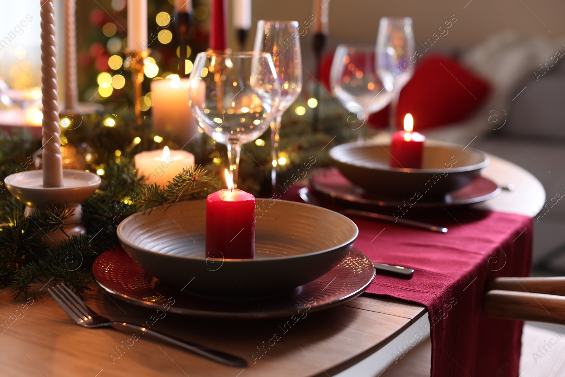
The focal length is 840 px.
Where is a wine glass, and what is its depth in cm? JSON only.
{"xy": [285, 70], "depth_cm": 114.5}
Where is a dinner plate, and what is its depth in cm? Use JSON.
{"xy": [189, 304], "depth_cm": 74.7}
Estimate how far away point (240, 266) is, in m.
0.717
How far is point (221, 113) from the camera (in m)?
0.986
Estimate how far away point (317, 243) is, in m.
0.846
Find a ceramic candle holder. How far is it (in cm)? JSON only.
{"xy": [55, 196], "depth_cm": 85.6}
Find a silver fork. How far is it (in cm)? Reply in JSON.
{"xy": [101, 322], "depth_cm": 74.5}
